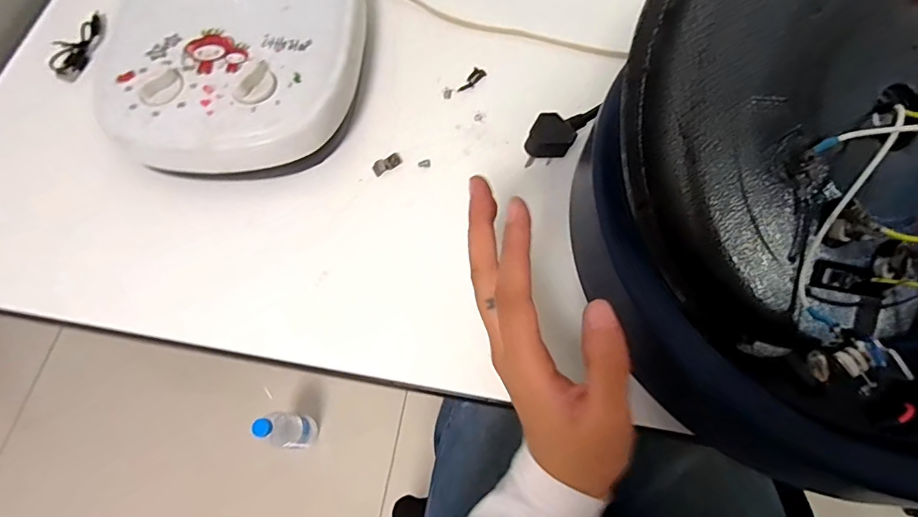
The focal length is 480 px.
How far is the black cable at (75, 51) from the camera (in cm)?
40.8
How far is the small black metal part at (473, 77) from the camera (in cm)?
39.6
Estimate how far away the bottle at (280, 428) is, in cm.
88.2
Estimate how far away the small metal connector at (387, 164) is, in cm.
36.5
